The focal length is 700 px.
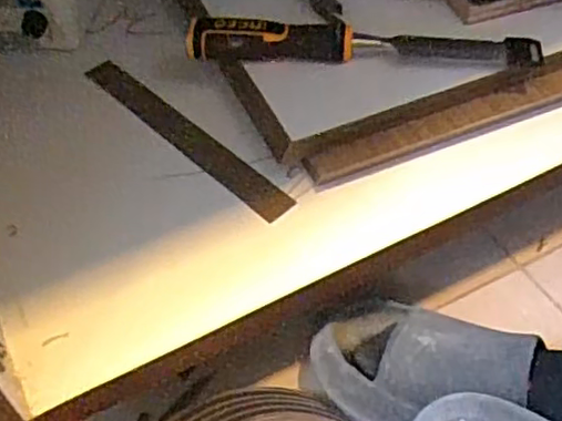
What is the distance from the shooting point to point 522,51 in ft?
1.764

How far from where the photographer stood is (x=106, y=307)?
0.465m

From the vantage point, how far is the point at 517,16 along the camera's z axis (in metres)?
0.578

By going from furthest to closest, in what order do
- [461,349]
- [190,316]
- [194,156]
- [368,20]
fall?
1. [368,20]
2. [194,156]
3. [461,349]
4. [190,316]

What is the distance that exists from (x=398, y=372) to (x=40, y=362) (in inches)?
9.51

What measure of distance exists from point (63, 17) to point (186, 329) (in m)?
0.359

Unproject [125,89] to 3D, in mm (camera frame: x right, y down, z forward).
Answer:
(-134, -105, 603)

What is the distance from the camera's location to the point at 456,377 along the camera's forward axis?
48.5 cm

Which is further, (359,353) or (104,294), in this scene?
(359,353)

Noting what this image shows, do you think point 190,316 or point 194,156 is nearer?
point 190,316

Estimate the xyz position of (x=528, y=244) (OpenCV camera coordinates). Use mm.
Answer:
(226, 31, 654)

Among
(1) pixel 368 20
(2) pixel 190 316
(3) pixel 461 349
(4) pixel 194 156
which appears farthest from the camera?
(1) pixel 368 20

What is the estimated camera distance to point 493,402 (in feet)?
1.479

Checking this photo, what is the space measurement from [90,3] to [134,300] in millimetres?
337

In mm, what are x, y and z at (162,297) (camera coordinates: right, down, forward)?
(-80, 58, 468)

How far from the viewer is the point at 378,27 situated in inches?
24.73

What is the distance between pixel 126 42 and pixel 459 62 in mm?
308

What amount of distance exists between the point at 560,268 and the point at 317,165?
267mm

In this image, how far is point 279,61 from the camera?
55.4 centimetres

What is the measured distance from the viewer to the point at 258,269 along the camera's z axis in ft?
1.568

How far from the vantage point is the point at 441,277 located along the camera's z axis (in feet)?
2.096

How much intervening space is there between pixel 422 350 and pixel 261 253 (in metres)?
0.133

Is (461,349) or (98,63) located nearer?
(461,349)
